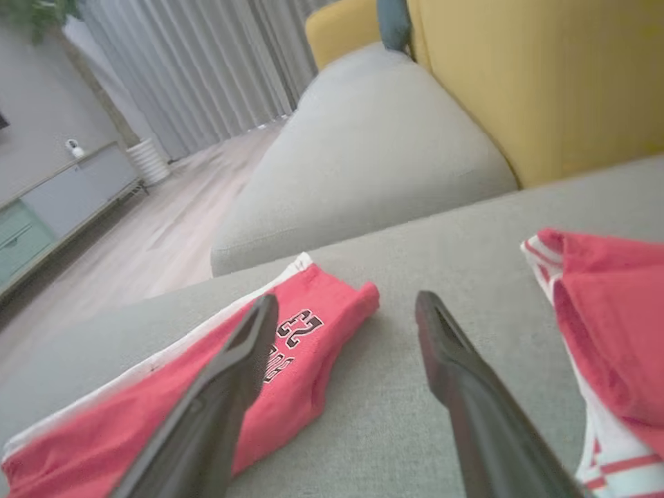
What is the depth value of the point at (103,225)? No need to be exact. Write numbers in words.

two hundred seventy-six centimetres

Can you measure the point at (171,256) to the point at (225,361)? No need to be exact. Write numbers in words.

one hundred seventy-three centimetres

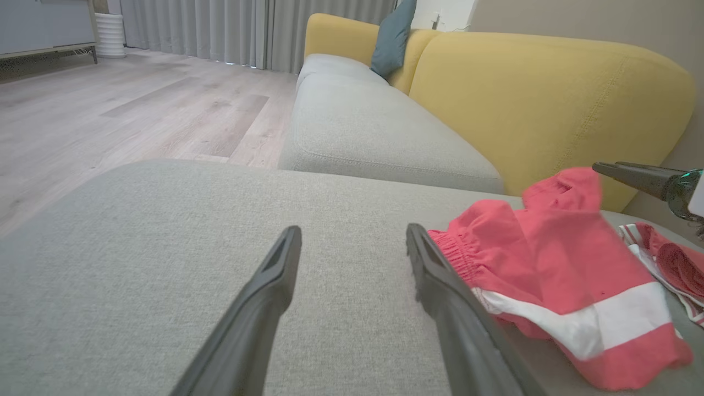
What is the depth value of the point at (133,262)? No need to be exact. Write numbers in words.

twenty-two centimetres

Can you measure the point at (421,218) to the point at (530,264)? No need to be exact. Write numbers in words.

fifteen centimetres

